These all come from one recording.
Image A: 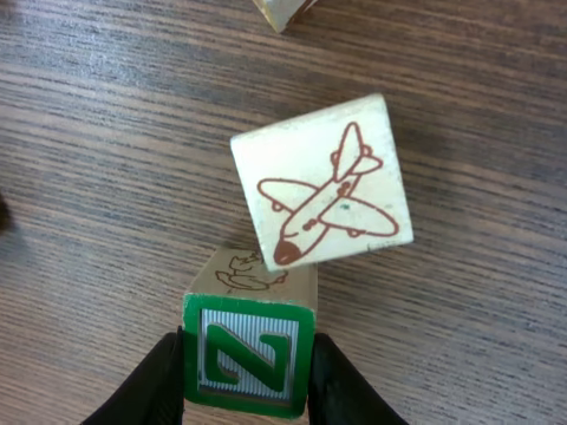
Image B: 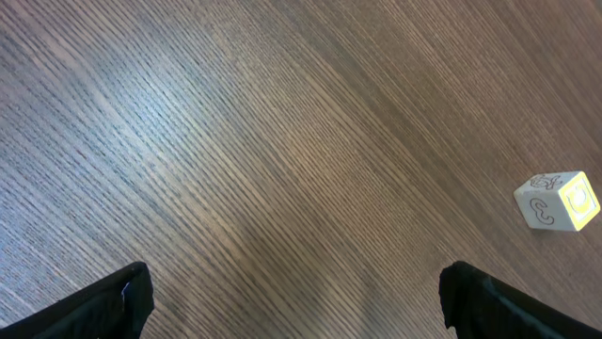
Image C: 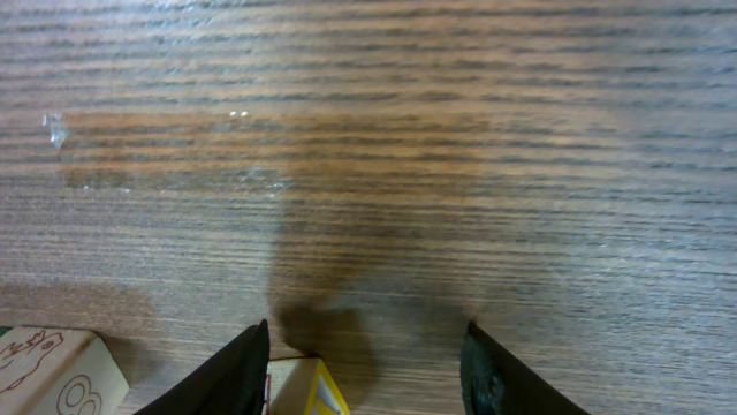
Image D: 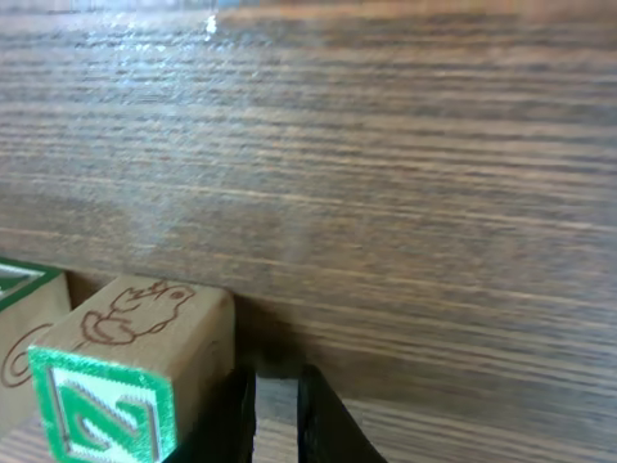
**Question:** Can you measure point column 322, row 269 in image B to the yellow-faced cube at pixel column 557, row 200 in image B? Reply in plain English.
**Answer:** Roughly 16 centimeters.

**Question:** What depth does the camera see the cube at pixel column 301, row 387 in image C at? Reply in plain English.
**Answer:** Somewhere near 10 centimeters.

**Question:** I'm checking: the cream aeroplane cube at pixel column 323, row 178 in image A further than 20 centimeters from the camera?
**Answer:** no

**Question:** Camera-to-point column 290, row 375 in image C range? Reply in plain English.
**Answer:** Maybe 10 centimeters.

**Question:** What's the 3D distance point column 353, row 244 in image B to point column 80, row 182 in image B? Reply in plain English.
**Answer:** It comes to 14 centimeters.

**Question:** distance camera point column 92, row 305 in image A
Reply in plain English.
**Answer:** Estimated at 12 centimeters.

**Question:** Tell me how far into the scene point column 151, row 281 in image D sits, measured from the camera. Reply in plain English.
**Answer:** 9 centimeters or so.

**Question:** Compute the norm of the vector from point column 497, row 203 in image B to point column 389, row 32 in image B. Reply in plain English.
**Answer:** Around 14 centimeters.

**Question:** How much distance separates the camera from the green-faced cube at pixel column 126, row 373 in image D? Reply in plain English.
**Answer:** 7 centimeters from the camera.

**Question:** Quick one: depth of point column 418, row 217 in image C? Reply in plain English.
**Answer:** Somewhere near 8 centimeters.

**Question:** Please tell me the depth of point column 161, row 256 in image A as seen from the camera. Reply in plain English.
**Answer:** Depth: 12 centimeters.

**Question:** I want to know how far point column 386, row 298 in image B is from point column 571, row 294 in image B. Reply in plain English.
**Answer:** Estimated: 16 centimeters.

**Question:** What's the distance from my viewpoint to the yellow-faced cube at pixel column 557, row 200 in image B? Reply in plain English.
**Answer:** The yellow-faced cube at pixel column 557, row 200 in image B sits about 19 centimeters away.

